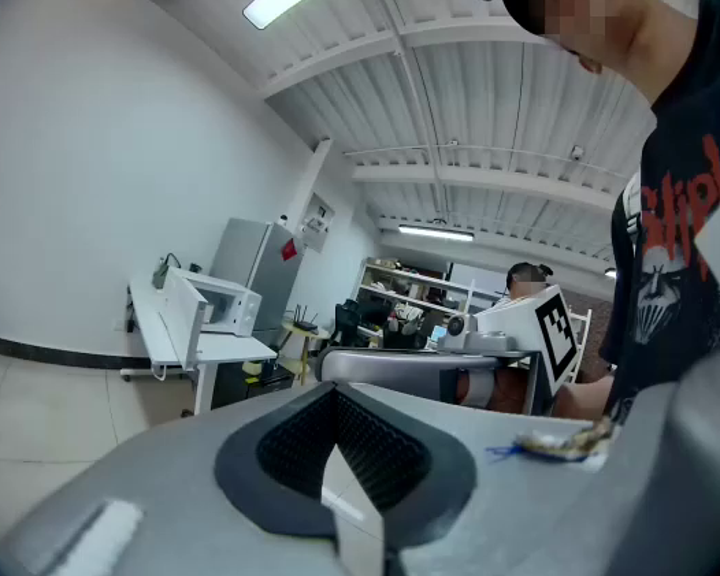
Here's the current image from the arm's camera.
Between the spot at column 338, row 268 and the spot at column 185, row 353, the one more in the foreground is the spot at column 185, row 353.
The camera is separated from the spot at column 515, row 121 by 1.17 m.
The straight-line distance between the spot at column 338, row 268 and the spot at column 498, row 238 is 2.73 m.
